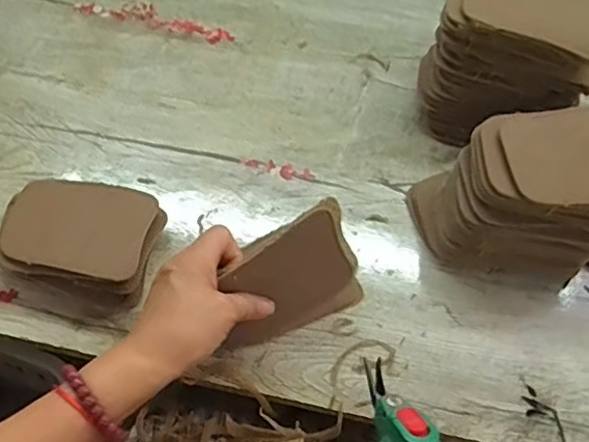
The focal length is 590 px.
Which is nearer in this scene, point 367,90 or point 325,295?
point 325,295

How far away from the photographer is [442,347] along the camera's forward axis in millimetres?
488

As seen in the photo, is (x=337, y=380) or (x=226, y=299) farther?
(x=337, y=380)

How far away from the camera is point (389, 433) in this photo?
357mm

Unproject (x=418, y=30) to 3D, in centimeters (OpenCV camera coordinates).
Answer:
(13.2, -19.6, 70.1)

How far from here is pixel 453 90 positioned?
1.922 ft

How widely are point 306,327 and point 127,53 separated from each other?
35.5 centimetres

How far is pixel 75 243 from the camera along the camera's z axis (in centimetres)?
46.6

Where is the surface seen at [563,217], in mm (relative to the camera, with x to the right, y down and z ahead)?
(204, 3, 471)

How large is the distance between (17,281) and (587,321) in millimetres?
483

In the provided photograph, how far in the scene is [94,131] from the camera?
0.58 meters

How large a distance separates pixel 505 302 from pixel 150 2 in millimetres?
488

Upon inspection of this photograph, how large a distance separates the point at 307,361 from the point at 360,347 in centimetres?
4.6

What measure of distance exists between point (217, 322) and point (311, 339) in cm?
12.1

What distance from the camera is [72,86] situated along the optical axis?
615 millimetres

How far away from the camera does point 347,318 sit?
49.3cm

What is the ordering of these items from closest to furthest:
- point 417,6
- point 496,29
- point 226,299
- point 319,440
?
point 226,299, point 319,440, point 496,29, point 417,6

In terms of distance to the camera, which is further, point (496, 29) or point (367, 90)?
point (367, 90)

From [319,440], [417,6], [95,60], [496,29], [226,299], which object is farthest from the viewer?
[417,6]

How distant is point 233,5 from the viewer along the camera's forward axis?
0.70 m

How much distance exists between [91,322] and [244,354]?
127mm

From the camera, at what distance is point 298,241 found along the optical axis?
1.406 feet

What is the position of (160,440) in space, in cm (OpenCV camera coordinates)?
(-10.8, 17.8, 44.8)
